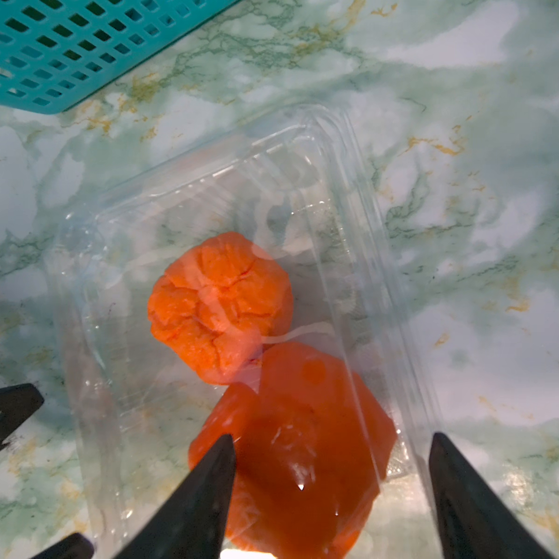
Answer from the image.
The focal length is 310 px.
### What's the depth of the teal basket located at (4, 48) in this frame?
15.7 centimeters

### wrist cam: the teal basket located at (4, 48) above or below the jaws' center line, how far
11.2 centimeters up

### Please say if the teal basket located at (4, 48) is on the left or right of the tool.
Left

